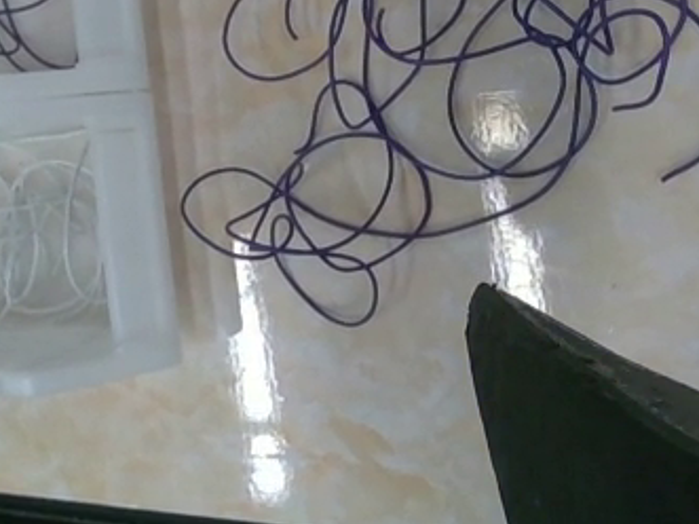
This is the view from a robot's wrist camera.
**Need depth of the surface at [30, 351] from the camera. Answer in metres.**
about 0.358 m

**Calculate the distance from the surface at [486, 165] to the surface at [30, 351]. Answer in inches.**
about 8.3 in

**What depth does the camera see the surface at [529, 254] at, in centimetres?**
about 32.5 cm

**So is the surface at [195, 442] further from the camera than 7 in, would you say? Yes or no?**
yes

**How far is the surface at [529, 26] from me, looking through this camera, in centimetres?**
about 30.8 cm

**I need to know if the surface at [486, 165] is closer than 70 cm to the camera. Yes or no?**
yes

